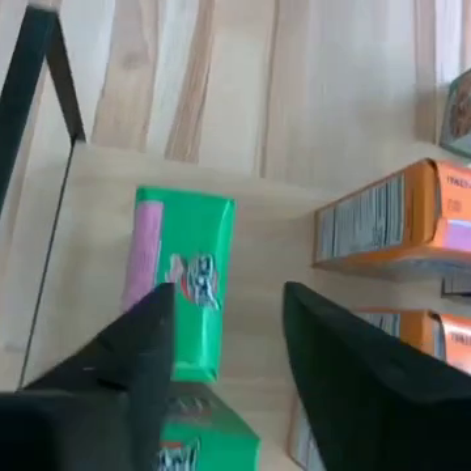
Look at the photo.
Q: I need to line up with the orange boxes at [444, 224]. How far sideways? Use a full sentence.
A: The side-to-side move that centers the gripper on the orange boxes at [444, 224] is 3.8 inches to the right.
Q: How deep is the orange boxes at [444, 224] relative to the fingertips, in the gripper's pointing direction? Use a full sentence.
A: The orange boxes at [444, 224] lies ahead of the gripper tips, along the gripper axis, by 3.2 inches.
